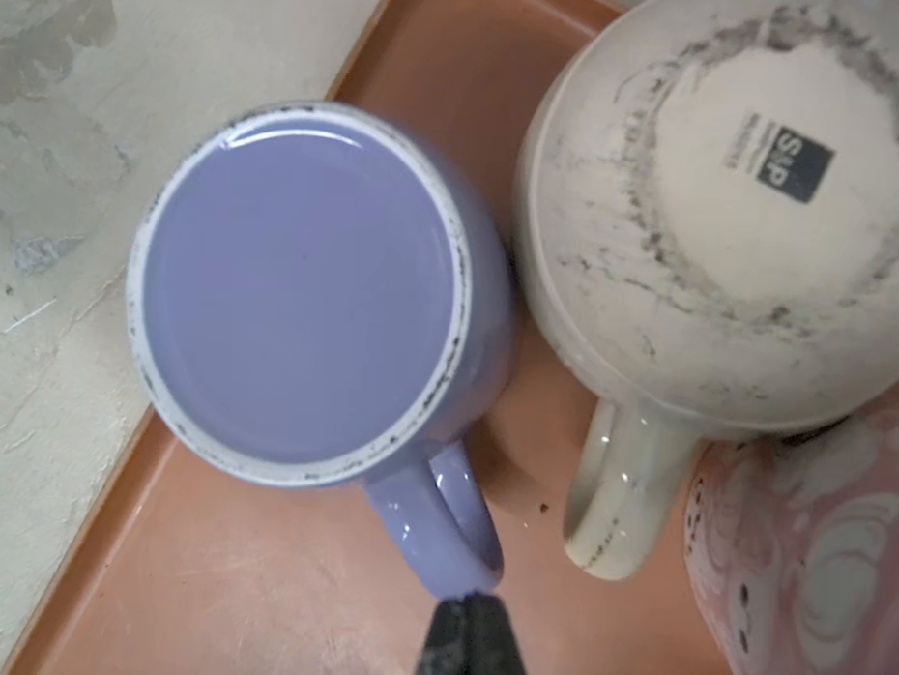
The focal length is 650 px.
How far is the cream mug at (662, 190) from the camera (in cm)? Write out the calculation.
Real span ~ 8.8 cm
Edges: (570, 62), (829, 421)
Apparent span = sqrt((829 - 570)**2 + (421 - 62)**2) = 443 px
Distance from the camera = focal length * real span / apparent span = 650 * 8.8 / 443 = 12.9 cm
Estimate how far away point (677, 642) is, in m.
0.198
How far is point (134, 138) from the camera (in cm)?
23.8
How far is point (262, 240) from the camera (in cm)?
13.6
